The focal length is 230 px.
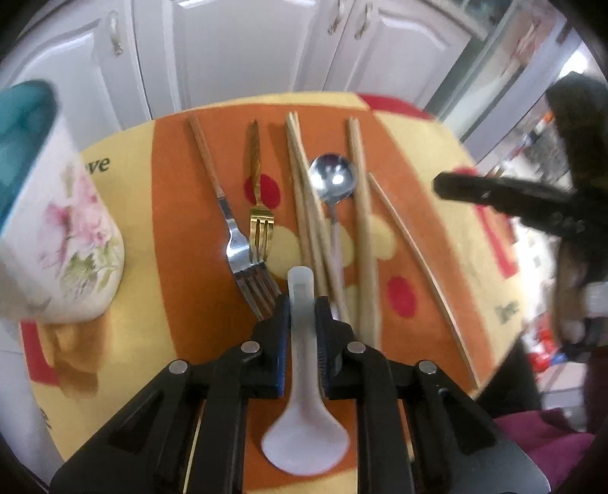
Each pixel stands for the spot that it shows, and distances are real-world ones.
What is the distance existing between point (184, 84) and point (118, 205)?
410 millimetres

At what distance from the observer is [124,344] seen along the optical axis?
0.383 ft

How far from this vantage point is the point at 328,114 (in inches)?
9.34

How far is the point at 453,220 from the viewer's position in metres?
0.22

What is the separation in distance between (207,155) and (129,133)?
0.11 m

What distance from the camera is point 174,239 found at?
15.2 cm

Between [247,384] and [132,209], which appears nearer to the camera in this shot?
[247,384]

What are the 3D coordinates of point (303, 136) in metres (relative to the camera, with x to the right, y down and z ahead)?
(0.002, -0.112, 0.214)

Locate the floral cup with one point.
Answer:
(61, 236)

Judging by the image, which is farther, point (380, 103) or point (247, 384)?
point (380, 103)

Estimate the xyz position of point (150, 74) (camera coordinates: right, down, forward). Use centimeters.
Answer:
(-31.4, -36.3, 30.9)

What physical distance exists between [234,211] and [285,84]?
49.3cm

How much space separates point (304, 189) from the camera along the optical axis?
0.18 meters

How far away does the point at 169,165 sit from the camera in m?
0.17

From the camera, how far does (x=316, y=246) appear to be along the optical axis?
0.547ft

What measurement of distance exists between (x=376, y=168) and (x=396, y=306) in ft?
0.44

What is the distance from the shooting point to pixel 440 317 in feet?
0.56

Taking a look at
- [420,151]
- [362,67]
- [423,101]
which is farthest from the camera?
[423,101]
